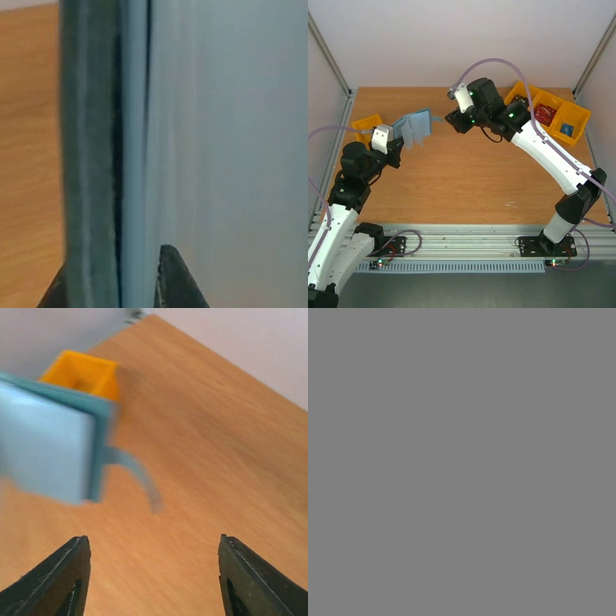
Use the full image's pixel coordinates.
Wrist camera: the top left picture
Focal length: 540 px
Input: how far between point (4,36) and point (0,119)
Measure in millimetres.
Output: My estimate is 132 millimetres.
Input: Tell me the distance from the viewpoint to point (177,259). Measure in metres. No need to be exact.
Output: Close to 0.09 metres.
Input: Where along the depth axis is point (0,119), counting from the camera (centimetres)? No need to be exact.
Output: It's about 50 centimetres away.
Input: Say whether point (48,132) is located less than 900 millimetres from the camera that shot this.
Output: yes
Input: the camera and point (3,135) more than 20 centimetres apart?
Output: yes
